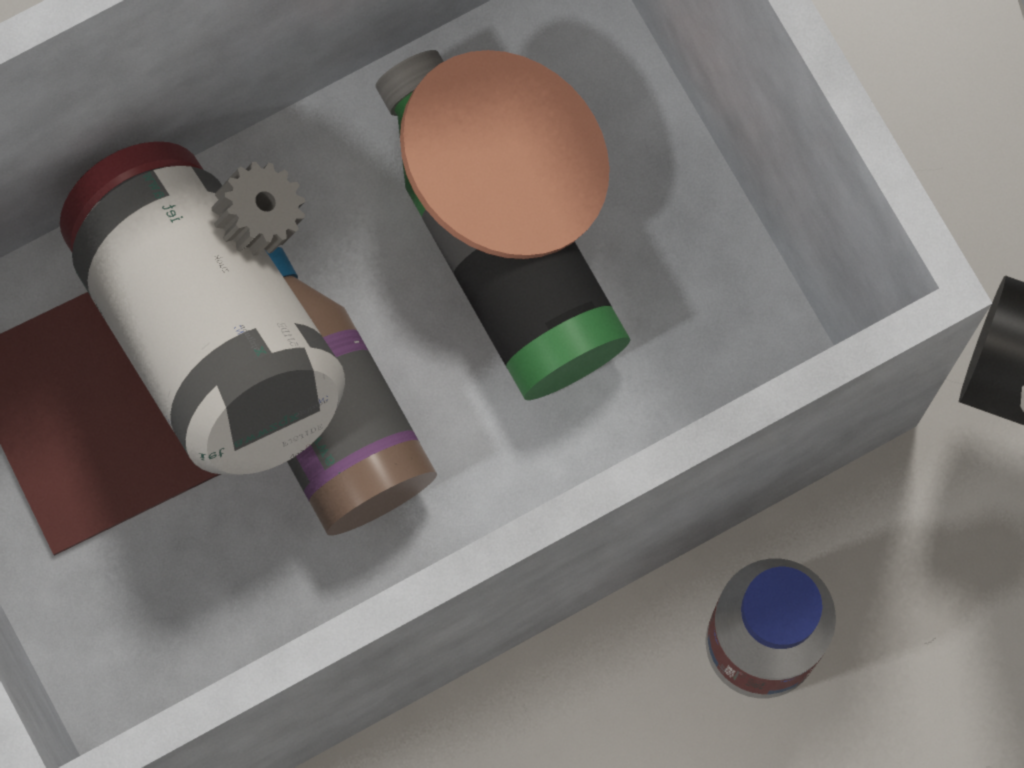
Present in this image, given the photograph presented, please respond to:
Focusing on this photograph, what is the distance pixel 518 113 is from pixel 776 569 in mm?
225

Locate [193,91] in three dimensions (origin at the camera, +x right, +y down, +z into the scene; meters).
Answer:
(-0.127, -0.116, 1.363)

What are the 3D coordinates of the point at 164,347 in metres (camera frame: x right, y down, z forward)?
(-0.133, -0.014, 1.312)

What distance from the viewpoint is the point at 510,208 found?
1380 mm

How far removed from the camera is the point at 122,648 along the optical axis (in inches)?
55.01

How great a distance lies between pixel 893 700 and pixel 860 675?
1.7cm

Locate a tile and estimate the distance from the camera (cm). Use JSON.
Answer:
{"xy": [84, 427], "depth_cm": 141.3}

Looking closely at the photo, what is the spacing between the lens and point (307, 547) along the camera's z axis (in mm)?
1406

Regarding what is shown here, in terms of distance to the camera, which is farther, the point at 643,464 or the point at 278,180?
the point at 278,180

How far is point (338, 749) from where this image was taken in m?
1.392

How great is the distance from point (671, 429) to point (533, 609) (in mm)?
129

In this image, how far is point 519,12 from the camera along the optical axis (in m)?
1.455

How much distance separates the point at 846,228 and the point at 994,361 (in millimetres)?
78

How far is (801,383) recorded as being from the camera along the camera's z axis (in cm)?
120.0

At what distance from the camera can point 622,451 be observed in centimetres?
141.6

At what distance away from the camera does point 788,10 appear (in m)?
1.228

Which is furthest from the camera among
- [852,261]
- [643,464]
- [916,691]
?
[916,691]

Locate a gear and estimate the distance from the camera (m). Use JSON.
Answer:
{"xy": [258, 208], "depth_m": 1.322}

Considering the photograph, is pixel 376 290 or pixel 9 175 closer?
pixel 9 175
